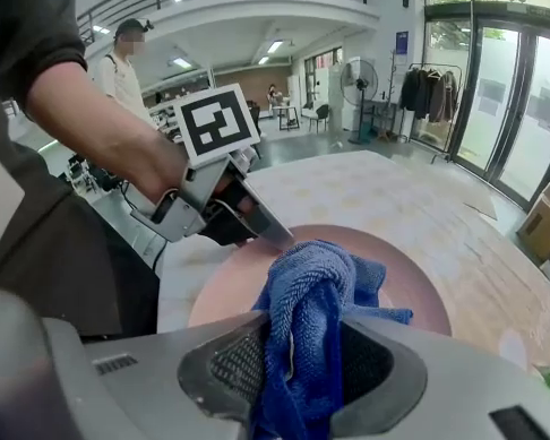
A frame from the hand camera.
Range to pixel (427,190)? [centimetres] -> 29.9 cm.
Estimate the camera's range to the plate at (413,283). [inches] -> 5.5 in.
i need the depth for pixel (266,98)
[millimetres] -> 4907 mm.
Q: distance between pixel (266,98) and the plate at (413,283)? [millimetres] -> 6201 mm.
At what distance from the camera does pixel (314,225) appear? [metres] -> 0.221 m.
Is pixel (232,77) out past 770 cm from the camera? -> No.
